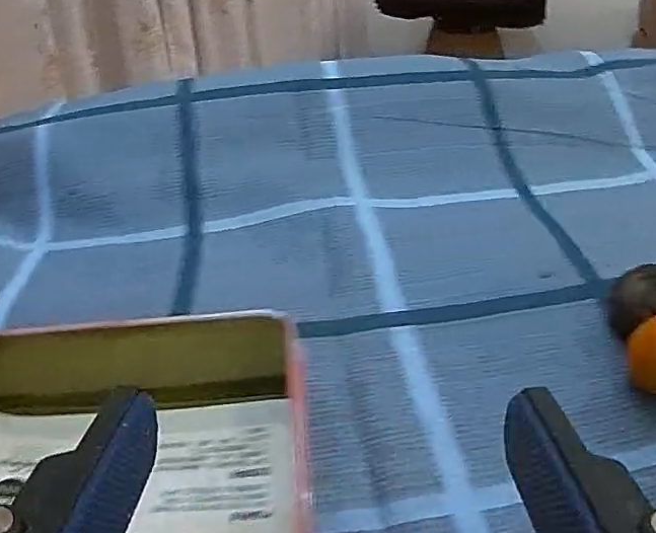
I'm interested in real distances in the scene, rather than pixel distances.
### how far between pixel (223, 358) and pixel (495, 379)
Approximately 11.3 centimetres

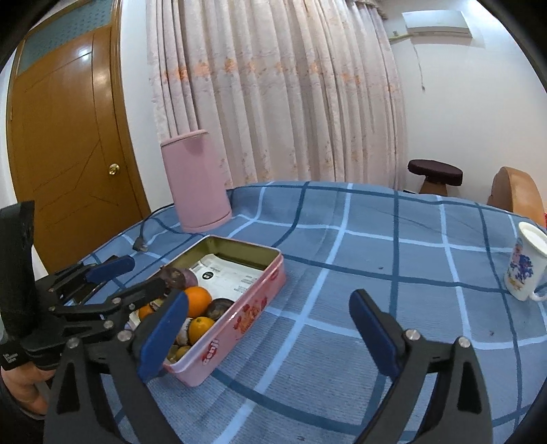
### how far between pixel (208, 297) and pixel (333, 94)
Approximately 160.9 centimetres

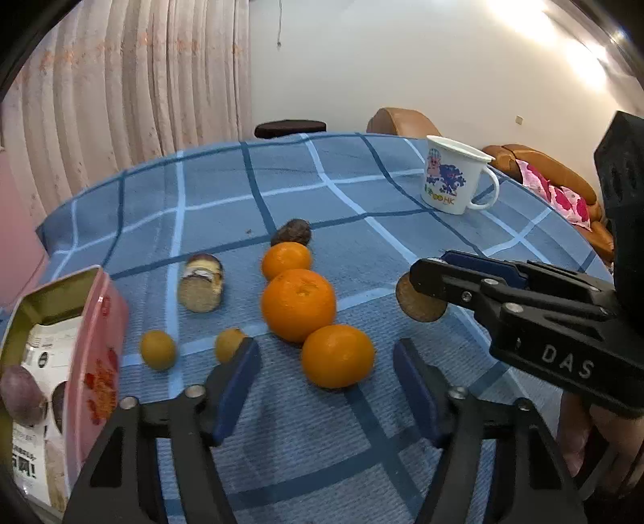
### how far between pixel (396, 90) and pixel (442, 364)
Approximately 261.7 centimetres

